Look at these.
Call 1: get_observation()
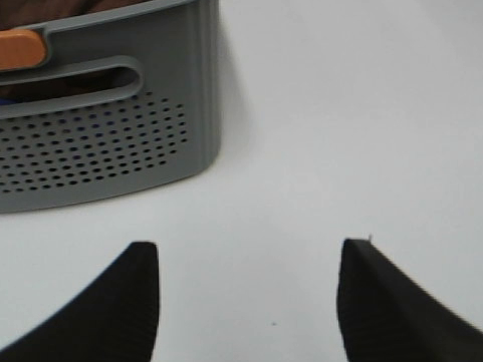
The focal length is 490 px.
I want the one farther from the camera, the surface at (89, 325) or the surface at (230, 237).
The surface at (230, 237).
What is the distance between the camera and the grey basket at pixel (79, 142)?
370 millimetres.
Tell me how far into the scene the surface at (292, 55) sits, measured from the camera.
561 millimetres.
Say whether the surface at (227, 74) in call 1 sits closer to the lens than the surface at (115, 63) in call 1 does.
Nope.
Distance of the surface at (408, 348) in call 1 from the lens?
80 millimetres.
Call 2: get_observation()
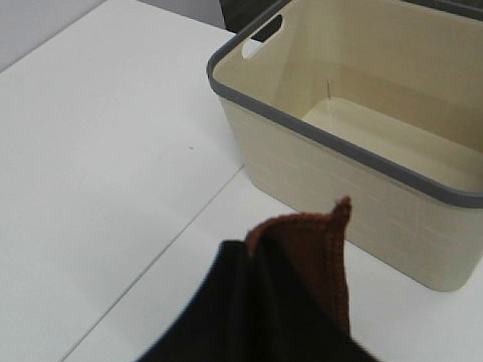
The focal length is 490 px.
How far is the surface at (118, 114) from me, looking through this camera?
868 millimetres.
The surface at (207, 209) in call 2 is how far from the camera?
707 millimetres.
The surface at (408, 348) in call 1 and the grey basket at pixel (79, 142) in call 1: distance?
330 millimetres.
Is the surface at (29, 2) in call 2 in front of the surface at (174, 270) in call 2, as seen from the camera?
Nope.
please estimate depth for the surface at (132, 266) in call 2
672 millimetres.
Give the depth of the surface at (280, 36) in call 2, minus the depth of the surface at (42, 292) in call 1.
270 millimetres.
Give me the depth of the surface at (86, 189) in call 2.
773 millimetres.
